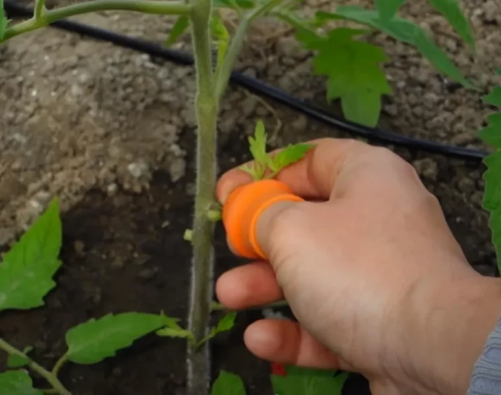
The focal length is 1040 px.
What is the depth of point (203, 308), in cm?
39.0
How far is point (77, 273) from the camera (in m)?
0.447
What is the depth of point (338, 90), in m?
0.470
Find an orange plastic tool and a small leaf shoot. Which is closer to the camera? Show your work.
Orange plastic tool: pixel (250, 213), depth ≈ 35.3 cm
Small leaf shoot: pixel (108, 335), depth ≈ 39.7 cm
Compare the depths: 35.3 < 39.7
Closer: orange plastic tool
